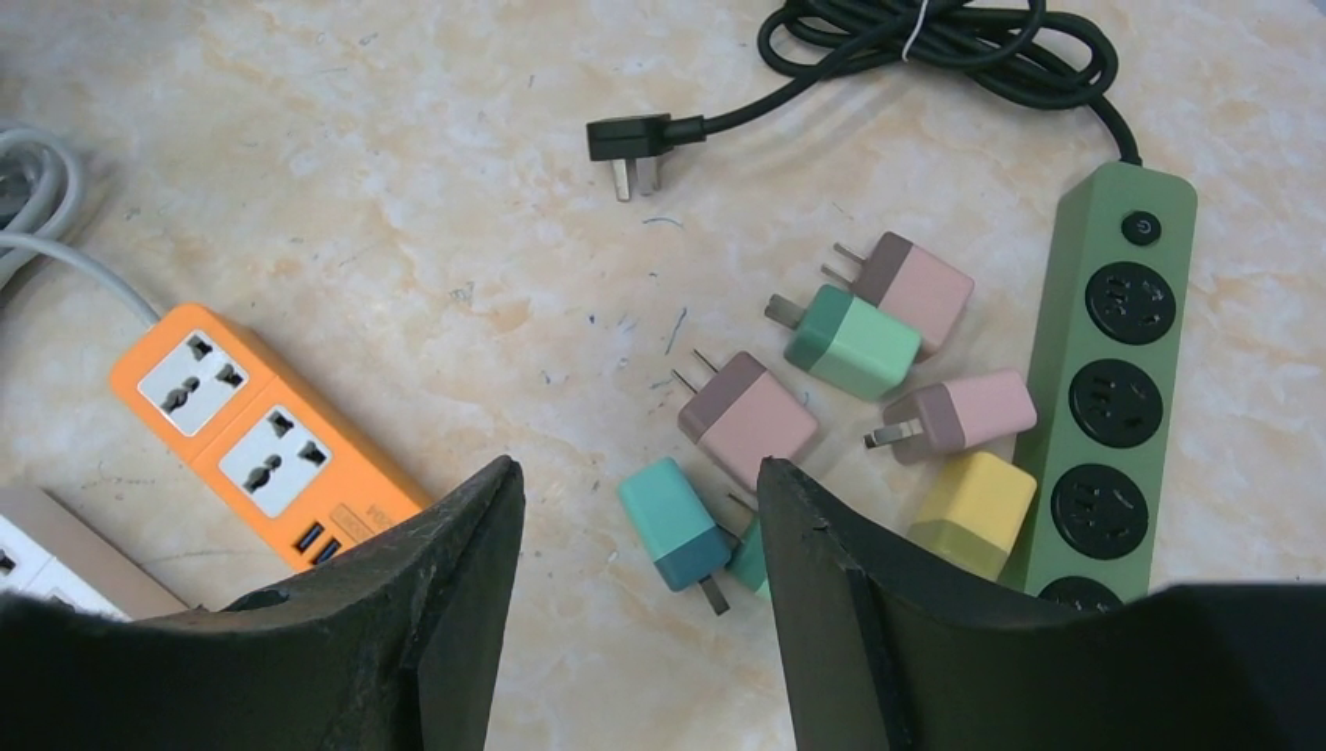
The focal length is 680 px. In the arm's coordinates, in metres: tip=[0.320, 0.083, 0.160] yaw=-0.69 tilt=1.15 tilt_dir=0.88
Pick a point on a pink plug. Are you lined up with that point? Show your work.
Pink plug: at (909, 282)
Going straight down, the gripper lands at: (647, 515)
Offset right in the picture ≈ 0.110 m
Offset up in the picture ≈ 0.097 m
Picture right, in the arm's axes = (cos(yaw), sin(yaw)) = (cos(-0.69), sin(-0.69)) = (0.771, -0.637)
Picture up, in the arm's axes = (-sin(yaw), cos(yaw)) = (0.637, 0.771)
Move = offset right × picture right + offset up × picture up = 0.110 × (0.771, -0.637) + 0.097 × (0.637, 0.771) = (0.147, 0.005) m
Goal = tip + move = (0.320, 0.083) + (0.147, 0.005) = (0.467, 0.088) m
Distance to move = √(0.147² + 0.005²) = 0.147 m
Lined up (within 0.02 m)? 0.147 ≥ 0.02, so no
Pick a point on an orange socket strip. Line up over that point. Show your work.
Orange socket strip: at (310, 484)
Going straight down, the gripper lands at: (647, 515)
Offset right in the picture ≈ -0.132 m
Offset up in the picture ≈ 0.013 m
Picture right, in the arm's axes = (cos(yaw), sin(yaw)) = (cos(-0.69), sin(-0.69)) = (0.771, -0.637)
Picture up, in the arm's axes = (-sin(yaw), cos(yaw)) = (0.637, 0.771)
Move = offset right × picture right + offset up × picture up = -0.132 × (0.771, -0.637) + 0.013 × (0.637, 0.771) = (-0.093, 0.094) m
Goal = tip + move = (0.320, 0.083) + (-0.093, 0.094) = (0.227, 0.177) m
Distance to move = √((-0.093)² + 0.094²) = 0.132 m
Lined up before the move (within 0.02 m)? 0.132 ≥ 0.02, so no
